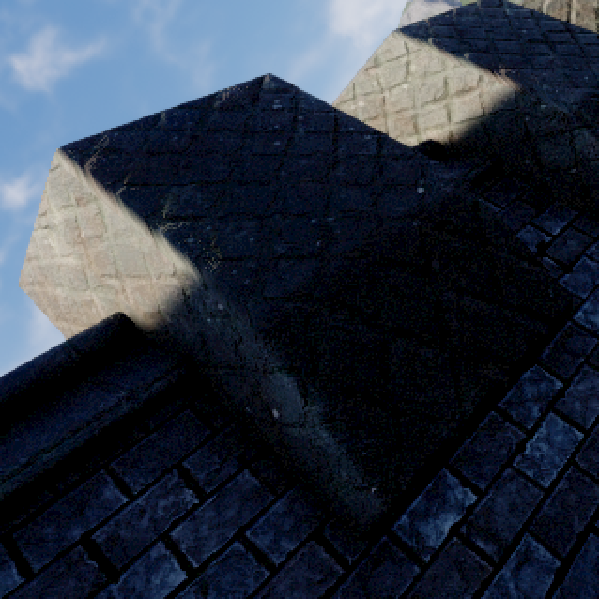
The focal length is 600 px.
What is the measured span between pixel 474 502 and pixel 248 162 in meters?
1.50

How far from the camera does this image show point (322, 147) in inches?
105

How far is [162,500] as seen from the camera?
1.97 metres

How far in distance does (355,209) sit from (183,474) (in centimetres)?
118

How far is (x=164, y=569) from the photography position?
1833 millimetres

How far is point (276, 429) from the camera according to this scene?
2.07 m

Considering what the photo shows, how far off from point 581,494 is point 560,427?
0.90 feet

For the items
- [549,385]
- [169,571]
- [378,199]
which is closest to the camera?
[169,571]

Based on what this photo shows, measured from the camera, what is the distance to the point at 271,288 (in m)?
2.00

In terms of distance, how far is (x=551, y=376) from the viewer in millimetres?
2763

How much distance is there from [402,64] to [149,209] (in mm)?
2462

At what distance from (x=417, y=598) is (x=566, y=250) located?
6.95 feet

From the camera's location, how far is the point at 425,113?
4.00 m

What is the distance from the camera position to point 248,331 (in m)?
1.92

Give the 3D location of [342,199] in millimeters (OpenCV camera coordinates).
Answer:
(156, -404, 2428)

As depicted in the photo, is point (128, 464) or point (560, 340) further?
point (560, 340)

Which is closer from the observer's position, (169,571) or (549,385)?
(169,571)

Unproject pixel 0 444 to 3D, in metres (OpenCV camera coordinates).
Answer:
(-1.03, 0.50, 1.97)

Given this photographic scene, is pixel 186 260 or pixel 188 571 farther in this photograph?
pixel 186 260

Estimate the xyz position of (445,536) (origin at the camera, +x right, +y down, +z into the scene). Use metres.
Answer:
(0.45, 0.76, 2.15)

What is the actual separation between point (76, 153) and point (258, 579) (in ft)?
5.48

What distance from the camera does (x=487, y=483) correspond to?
2.33 meters

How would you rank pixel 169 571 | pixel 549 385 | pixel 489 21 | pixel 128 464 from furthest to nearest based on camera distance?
1. pixel 489 21
2. pixel 549 385
3. pixel 128 464
4. pixel 169 571
